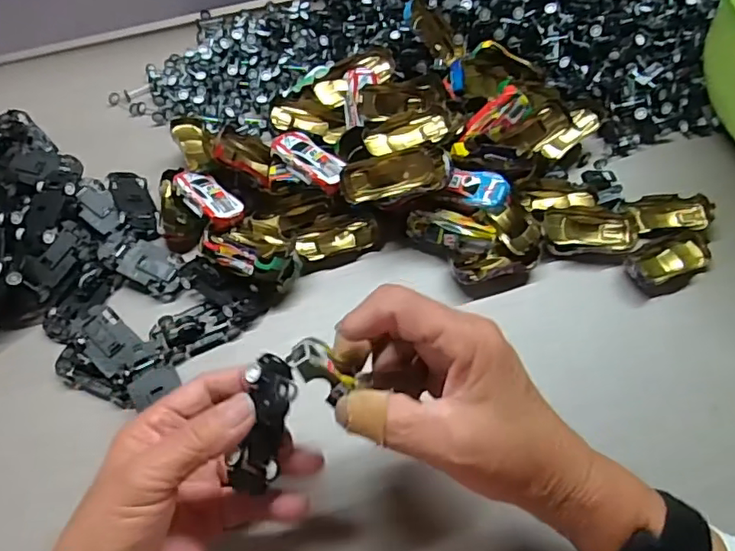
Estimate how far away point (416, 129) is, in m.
0.413
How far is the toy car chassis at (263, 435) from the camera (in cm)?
28.2
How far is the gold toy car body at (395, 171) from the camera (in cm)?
39.4
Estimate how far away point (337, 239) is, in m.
0.414
